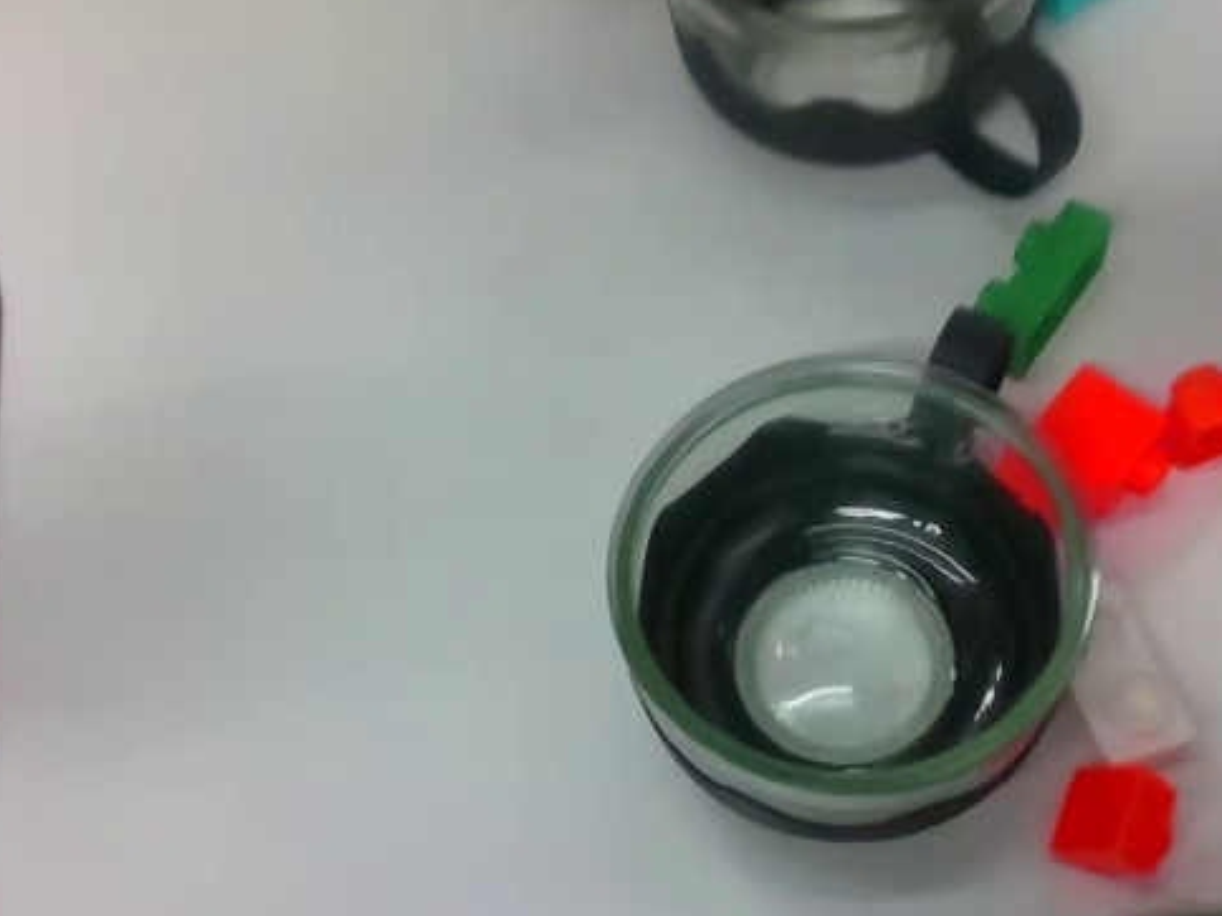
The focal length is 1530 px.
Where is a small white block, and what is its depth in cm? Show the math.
Location: (1132, 707)
Endpoints: (1078, 704), (1158, 660)
Span in pixels = √((1158 - 1078)² + (704 - 660)²) = 91 px
Real span ≈ 1.6 cm
Distance from the camera = focal length · real span / span in pixels = 1530 · 1.6 / 91 = 26.9 cm
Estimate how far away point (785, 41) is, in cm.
30.8
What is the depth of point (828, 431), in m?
0.273
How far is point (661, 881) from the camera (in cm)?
27.7
